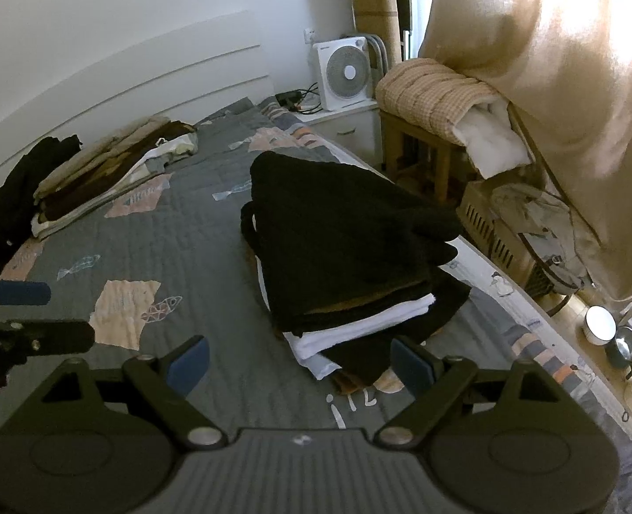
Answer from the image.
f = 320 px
In the actual world, the point at <140, 202> is how far from the point at <56, 61>? [centimeters] 91.2 cm
What distance separates the point at <140, 202> from the camera? [centimeters] 96.2 cm
I'd like the distance from the camera to the point at <437, 312>. [centimeters] 48.7 cm
